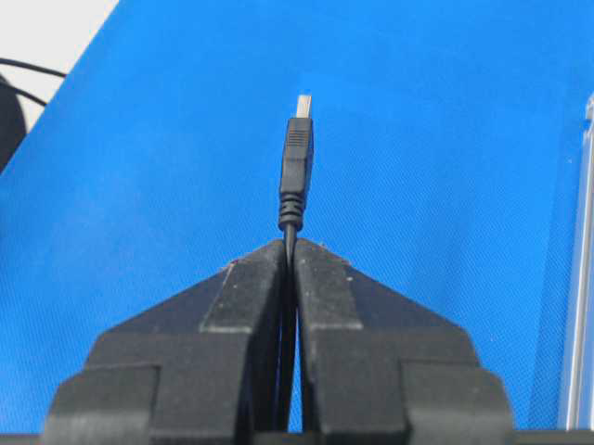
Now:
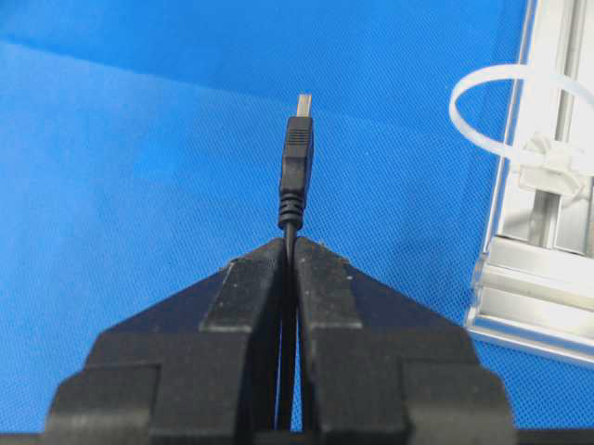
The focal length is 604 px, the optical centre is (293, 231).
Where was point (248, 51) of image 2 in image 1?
out of view
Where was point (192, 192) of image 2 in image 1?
out of view
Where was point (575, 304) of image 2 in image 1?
out of view
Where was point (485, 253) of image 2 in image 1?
out of view
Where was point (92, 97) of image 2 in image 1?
out of view
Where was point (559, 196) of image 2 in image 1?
out of view
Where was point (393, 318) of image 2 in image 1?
on the gripper
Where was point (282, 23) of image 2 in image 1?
out of view
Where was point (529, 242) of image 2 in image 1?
out of view
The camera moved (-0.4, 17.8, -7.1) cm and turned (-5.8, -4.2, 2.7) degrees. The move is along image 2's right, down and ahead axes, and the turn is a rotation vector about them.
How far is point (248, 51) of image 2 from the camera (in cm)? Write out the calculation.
Match in image 1: out of view, so can't triangulate
Depth ≈ 27.7 cm
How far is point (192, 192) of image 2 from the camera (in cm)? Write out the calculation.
Match in image 1: out of view, so can't triangulate
Depth ≈ 25.0 cm
